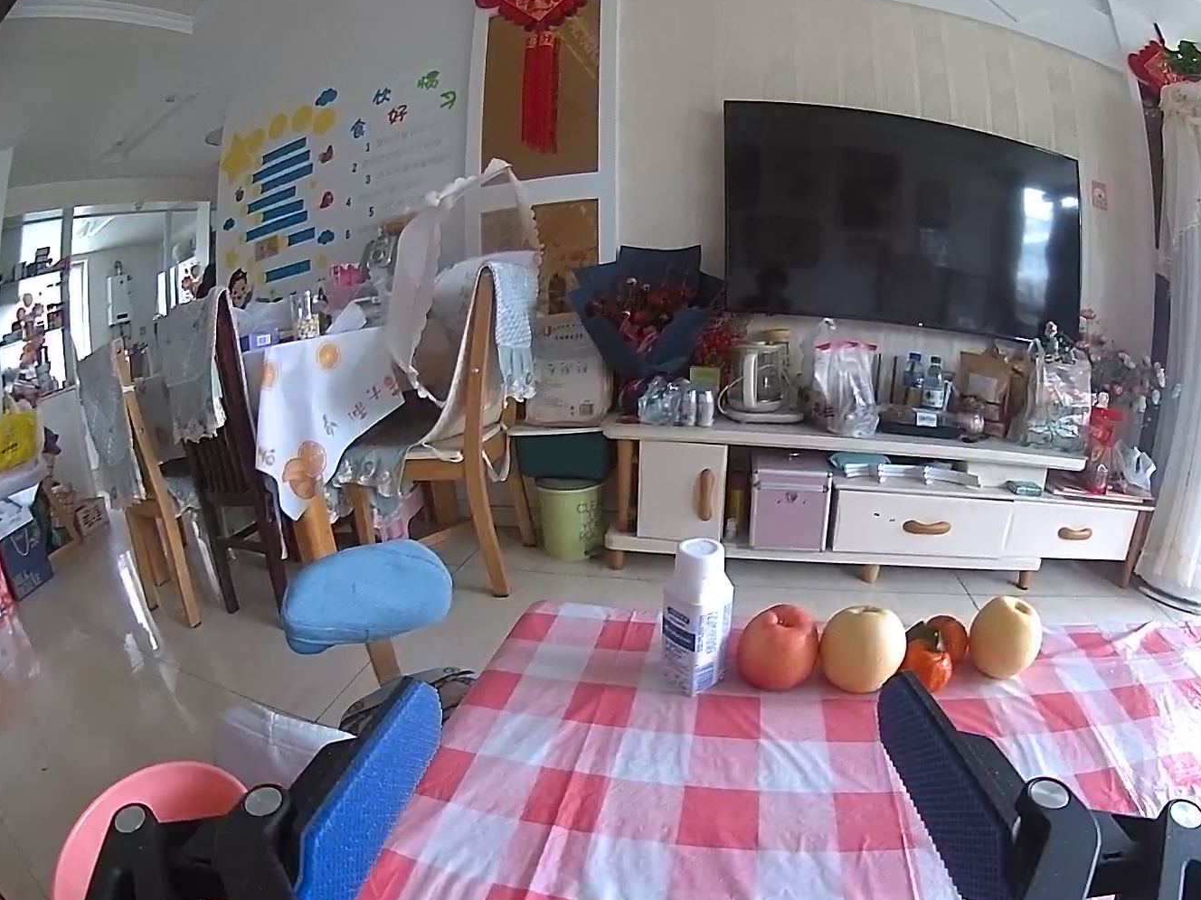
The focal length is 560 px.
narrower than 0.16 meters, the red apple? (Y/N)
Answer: Y
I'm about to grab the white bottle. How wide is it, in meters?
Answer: 0.061
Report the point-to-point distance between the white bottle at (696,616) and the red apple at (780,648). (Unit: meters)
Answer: 0.082
